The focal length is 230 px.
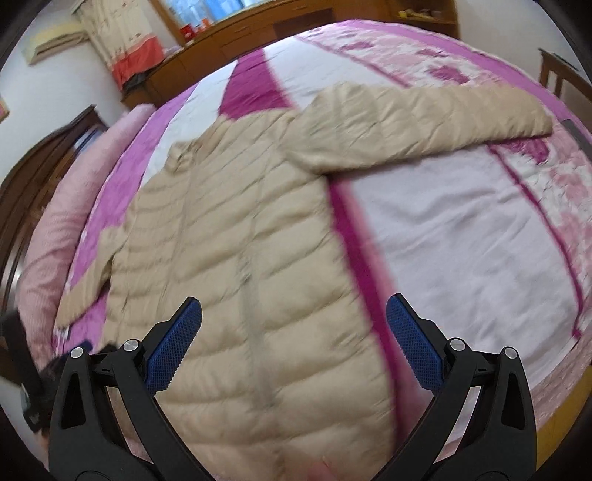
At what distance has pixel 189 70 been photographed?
1.53m

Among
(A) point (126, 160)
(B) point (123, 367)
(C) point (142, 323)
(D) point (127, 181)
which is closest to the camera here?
(B) point (123, 367)

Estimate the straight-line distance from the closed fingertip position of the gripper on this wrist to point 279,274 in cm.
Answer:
6.4

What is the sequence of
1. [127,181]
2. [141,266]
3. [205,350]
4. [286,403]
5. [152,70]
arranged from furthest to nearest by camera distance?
[152,70], [127,181], [141,266], [205,350], [286,403]

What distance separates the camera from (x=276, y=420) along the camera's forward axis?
0.417 ft

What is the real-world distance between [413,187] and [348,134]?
3.88 inches

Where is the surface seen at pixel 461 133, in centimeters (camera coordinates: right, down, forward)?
(21.2, -12.9, 20.1)

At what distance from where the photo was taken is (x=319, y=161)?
0.24 m

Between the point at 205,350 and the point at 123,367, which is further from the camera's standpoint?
the point at 205,350

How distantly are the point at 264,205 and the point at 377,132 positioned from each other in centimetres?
16.1

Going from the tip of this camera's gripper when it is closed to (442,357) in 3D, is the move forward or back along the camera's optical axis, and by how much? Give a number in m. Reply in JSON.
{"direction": "back", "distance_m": 0.072}

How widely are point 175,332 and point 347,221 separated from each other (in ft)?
0.61

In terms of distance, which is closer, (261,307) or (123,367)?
(123,367)

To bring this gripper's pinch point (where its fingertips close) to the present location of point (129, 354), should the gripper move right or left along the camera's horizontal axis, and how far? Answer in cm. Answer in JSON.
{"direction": "left", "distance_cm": 5.9}

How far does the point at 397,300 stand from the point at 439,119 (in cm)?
26.2

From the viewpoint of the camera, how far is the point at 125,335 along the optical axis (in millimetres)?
236

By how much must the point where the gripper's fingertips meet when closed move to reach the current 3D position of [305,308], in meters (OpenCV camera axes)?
(0.008, 0.019, 0.038)

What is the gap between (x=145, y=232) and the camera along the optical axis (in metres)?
0.36

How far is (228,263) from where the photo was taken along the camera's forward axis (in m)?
0.23

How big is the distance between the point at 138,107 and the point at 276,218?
1707mm

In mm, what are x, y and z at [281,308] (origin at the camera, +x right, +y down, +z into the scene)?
(-9, 58, 175)

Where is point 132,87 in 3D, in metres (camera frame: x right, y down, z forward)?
(-1.590, -1.478, 1.425)

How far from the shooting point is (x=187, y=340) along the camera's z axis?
8.9cm

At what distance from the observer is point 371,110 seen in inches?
9.70

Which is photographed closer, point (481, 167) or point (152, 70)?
point (481, 167)

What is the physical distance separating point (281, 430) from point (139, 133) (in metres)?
1.58

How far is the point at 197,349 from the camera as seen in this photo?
0.594 feet
